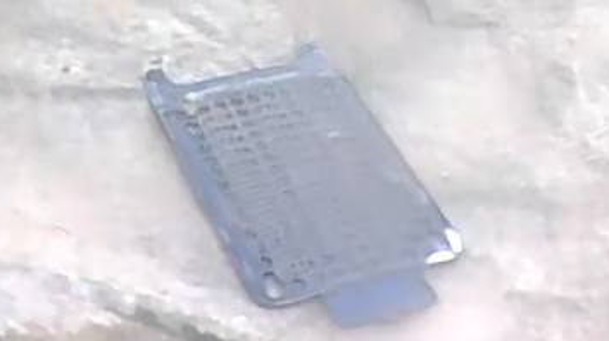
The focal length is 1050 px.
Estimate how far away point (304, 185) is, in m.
1.07
